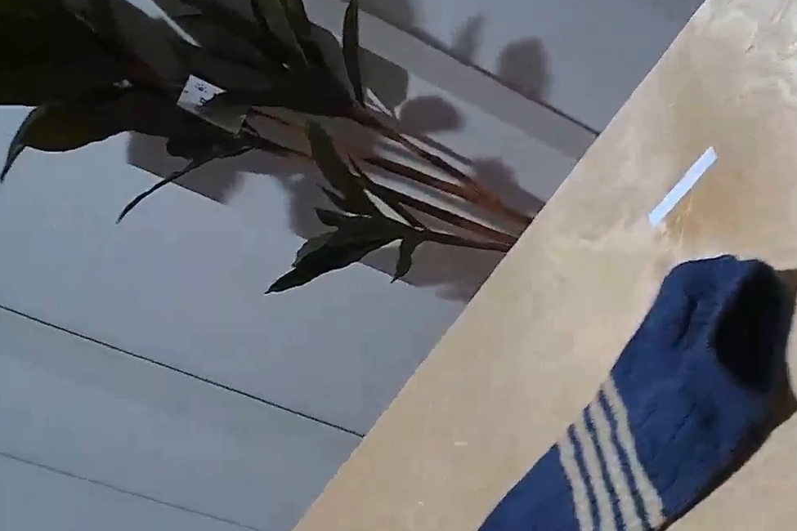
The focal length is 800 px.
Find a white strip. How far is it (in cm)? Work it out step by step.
Pixel: (706, 158)
Edges: (650, 223), (714, 149)
Span in pixels = √((714 − 650)² + (223 − 149)²) = 98 px
True span ≈ 4.4 cm
Distance = focal length × true span / span in pixels = 800 × 4.4 / 98 = 35.9 cm
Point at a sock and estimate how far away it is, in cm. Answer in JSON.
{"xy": [677, 411], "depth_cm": 28.3}
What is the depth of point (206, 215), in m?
2.100
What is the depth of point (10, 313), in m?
2.331
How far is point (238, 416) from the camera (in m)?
2.528
